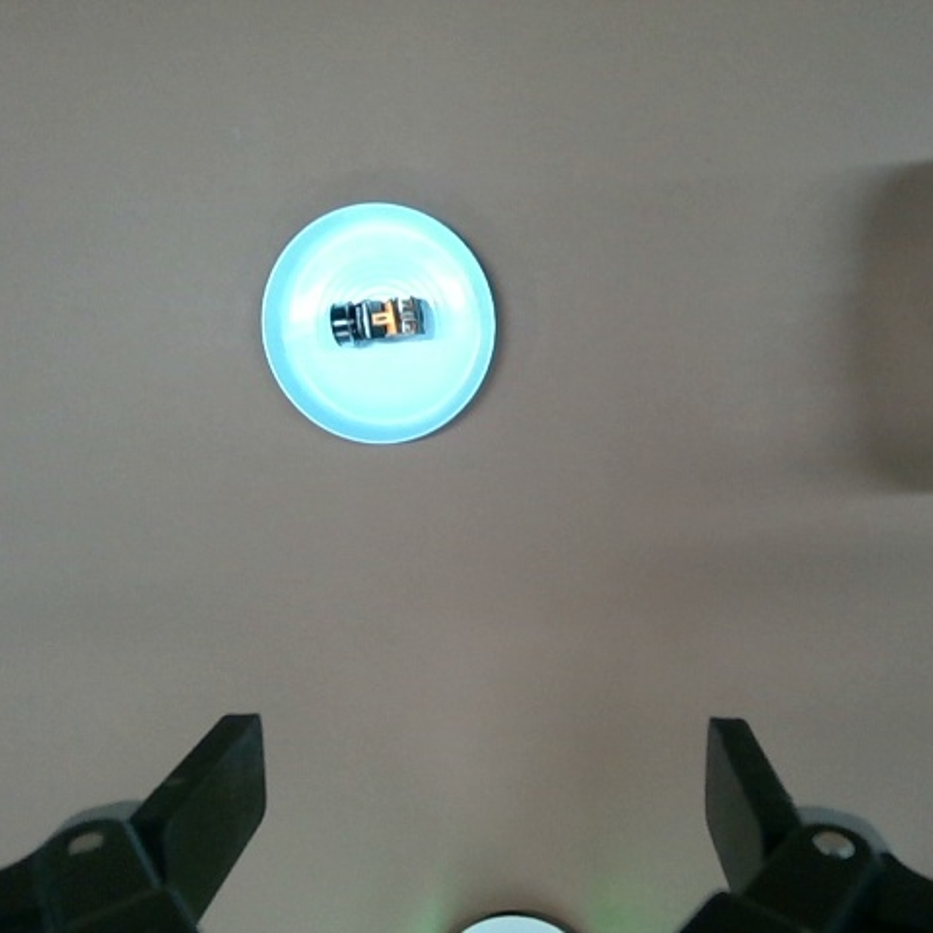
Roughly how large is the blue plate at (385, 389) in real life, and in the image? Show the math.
Actual size ≈ 18.4 cm
Edges: (379, 205), (379, 442)
Size in pixels = 442 − 205 = 237 px
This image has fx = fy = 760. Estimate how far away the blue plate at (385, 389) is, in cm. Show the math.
Depth = focal length × actual size ÷ size in pixels = 760 × 18.4 ÷ 237 = 59.0 cm
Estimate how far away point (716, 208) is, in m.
0.581
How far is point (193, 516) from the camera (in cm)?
63.9
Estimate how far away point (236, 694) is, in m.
0.664
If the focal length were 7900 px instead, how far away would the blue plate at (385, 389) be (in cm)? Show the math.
Depth = focal length × actual size ÷ size in pixels = 7900 × 18.4 ÷ 237 = 613.3 cm
